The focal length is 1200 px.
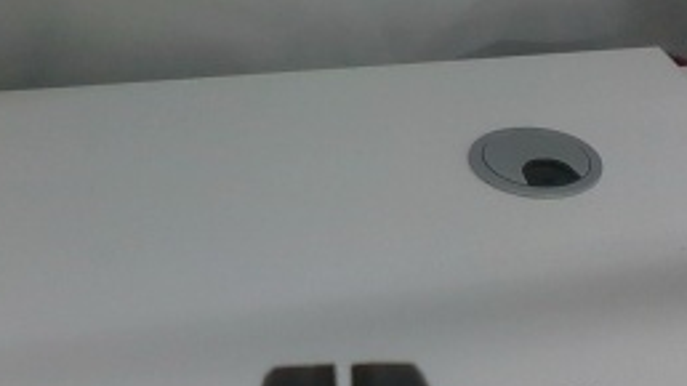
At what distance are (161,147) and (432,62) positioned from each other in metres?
0.157

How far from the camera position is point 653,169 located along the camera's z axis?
52.7cm

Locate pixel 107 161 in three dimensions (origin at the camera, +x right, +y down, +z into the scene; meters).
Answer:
(-0.102, -0.014, 0.514)

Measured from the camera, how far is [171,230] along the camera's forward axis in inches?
18.52

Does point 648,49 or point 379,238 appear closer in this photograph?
point 379,238

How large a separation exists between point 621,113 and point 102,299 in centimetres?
27.3

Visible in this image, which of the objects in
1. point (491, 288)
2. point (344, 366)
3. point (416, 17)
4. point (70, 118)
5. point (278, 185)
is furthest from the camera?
point (416, 17)

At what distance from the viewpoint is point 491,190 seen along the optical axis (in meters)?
0.506

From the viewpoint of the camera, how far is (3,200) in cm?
48.5

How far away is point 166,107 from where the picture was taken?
1.841 ft

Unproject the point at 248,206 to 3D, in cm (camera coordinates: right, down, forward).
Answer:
(-3.9, 0.5, 48.9)

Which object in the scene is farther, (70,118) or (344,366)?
(70,118)

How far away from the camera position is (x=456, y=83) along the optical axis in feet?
1.952

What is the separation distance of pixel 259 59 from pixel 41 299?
217 millimetres

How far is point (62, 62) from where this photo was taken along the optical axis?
57.6cm

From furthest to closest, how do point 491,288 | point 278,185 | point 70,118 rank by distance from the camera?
point 70,118 → point 278,185 → point 491,288

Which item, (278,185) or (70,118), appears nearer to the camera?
(278,185)

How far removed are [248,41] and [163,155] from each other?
10.4cm

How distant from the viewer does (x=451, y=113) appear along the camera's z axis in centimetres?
56.8

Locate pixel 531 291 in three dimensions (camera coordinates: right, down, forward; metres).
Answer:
(0.068, 0.036, 0.444)

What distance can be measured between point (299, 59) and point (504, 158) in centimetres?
13.8

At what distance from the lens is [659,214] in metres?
0.493

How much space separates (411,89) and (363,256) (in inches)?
6.02
